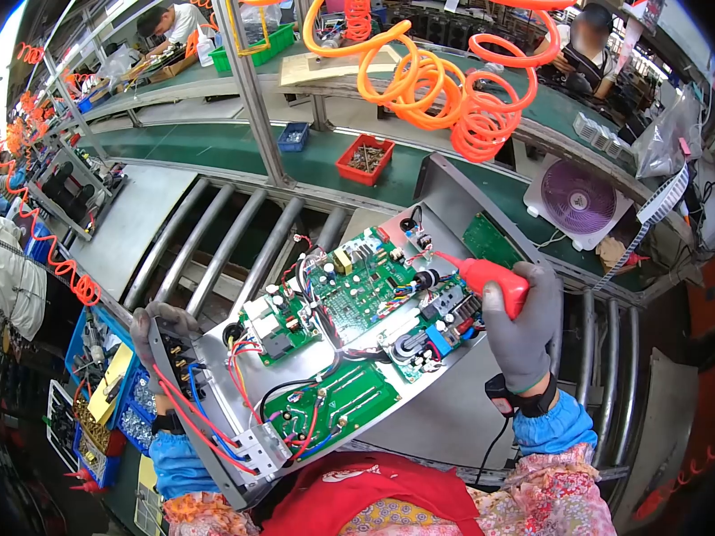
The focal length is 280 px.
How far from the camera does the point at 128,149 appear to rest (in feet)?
3.650

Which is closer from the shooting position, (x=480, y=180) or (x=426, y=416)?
(x=426, y=416)

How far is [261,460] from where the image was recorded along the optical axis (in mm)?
219

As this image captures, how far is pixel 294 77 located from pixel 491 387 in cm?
68.8

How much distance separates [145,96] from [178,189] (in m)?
0.424

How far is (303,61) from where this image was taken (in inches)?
21.17

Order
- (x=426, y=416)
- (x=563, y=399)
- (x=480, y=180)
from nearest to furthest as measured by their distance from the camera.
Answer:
(x=563, y=399) < (x=426, y=416) < (x=480, y=180)

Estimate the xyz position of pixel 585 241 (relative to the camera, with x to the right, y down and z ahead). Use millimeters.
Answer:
(814, -87, 724)

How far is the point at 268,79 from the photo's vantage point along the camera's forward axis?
0.528 meters

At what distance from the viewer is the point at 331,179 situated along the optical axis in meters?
0.882

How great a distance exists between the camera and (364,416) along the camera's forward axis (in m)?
0.336

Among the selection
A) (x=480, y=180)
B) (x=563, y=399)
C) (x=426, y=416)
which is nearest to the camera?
(x=563, y=399)

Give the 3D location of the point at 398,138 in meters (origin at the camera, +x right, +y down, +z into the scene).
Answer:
(0.158, -0.495, 0.959)

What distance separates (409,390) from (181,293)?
3.487 ft

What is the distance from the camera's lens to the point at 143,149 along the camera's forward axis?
3.614ft

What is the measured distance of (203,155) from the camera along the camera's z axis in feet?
3.290

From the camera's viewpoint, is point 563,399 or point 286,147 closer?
point 563,399

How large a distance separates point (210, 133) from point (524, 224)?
141.3cm

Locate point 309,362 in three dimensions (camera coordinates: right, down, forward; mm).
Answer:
(-68, 137, 378)

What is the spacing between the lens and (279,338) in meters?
0.343

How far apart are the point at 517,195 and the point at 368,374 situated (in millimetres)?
829

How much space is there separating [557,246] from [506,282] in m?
0.711
